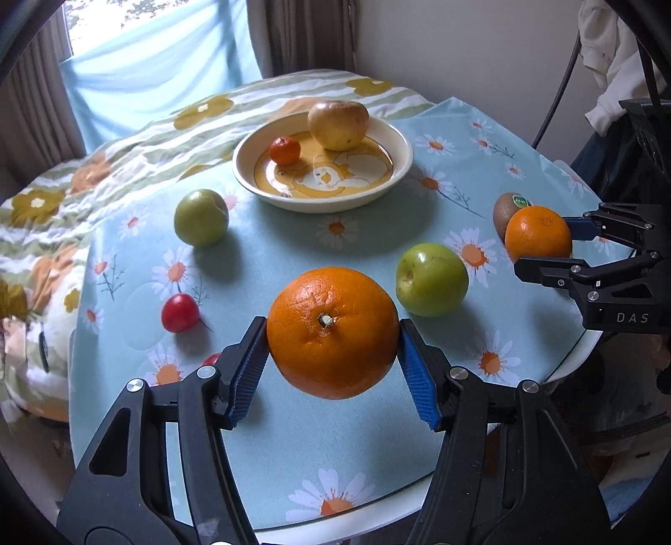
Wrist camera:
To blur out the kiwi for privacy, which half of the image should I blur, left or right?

Right

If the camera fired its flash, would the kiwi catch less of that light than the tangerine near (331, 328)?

Yes

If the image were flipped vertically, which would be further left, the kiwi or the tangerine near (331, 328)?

The tangerine

